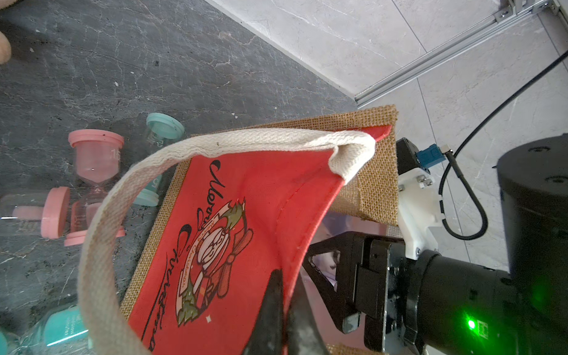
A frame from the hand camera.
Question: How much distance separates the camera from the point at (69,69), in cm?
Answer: It's 23.7 cm away.

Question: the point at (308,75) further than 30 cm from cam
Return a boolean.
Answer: True

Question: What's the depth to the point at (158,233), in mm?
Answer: I'd estimate 241 mm.

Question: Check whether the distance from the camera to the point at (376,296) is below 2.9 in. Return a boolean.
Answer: False

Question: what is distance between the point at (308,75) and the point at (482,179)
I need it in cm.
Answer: 50.8 cm

